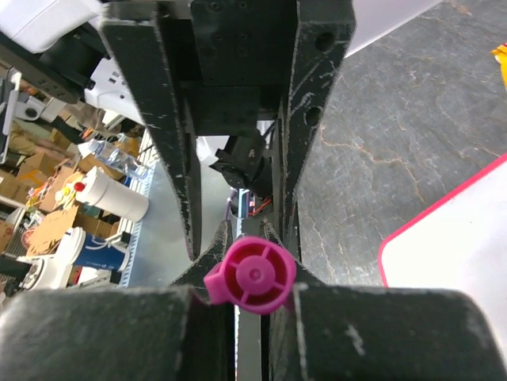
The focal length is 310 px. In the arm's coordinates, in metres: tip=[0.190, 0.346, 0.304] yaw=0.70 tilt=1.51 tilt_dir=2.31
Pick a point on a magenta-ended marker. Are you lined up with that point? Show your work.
Magenta-ended marker: at (254, 277)
Spot straight below the gripper: (406, 328)
Error right in the picture ≈ 0.039 m (measured parallel to the ground, though from here the point appears left of the landing spot)
Error up in the picture ≈ -0.047 m (measured parallel to the ground, though from here the point appears above the landing spot)
Picture right, in the arm's axes = (cos(yaw), sin(yaw)) = (cos(0.70), sin(0.70)) = (0.765, 0.644)
Picture up, in the arm's axes = (-sin(yaw), cos(yaw)) = (-0.644, 0.765)
Move = error right × picture right + error up × picture up = 0.039 × (0.765, 0.644) + (-0.047) × (-0.644, 0.765) = (0.060, -0.011) m
New position = tip + move = (0.190, 0.346) + (0.060, -0.011) = (0.250, 0.335) m
Distance to move = √(0.060² + (-0.011)²) = 0.061 m
Lined up (within 0.02 m)? 0.061 ≥ 0.02, so no
